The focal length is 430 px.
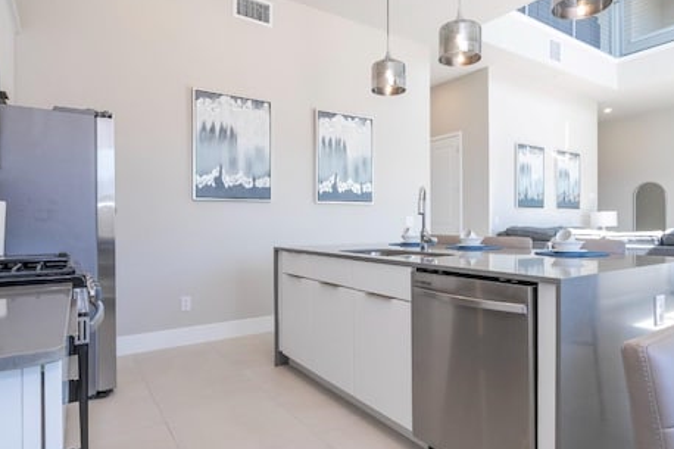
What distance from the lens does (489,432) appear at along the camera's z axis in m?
1.60

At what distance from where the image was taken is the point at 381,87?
10.3 ft

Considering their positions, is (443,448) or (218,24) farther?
(218,24)

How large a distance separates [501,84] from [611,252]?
15.1ft

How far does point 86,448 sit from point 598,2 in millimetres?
2941

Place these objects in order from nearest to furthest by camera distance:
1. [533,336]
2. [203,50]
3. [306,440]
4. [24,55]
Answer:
[533,336]
[306,440]
[24,55]
[203,50]

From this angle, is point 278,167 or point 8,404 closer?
point 8,404

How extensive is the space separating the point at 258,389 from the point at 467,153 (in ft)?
15.7

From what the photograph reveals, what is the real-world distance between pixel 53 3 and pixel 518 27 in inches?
200

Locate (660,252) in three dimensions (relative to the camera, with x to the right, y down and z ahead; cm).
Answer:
(272, 24, 348)

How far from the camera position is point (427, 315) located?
1.89 m

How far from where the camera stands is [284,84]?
4456 millimetres

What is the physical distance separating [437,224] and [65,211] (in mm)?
5270

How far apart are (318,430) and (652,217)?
8.50 metres

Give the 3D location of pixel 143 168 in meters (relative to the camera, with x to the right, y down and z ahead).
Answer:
(-1.61, -0.47, 3.76)

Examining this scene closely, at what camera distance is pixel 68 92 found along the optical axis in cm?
350

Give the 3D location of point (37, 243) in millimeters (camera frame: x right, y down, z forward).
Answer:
(-1710, 110, 2619)

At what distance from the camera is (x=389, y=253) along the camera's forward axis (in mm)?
2604

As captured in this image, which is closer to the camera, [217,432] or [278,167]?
[217,432]

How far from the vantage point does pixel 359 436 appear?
2231 mm

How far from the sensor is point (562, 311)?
135 cm

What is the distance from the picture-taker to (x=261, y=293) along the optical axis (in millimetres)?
4317

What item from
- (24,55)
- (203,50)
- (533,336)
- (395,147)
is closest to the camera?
(533,336)
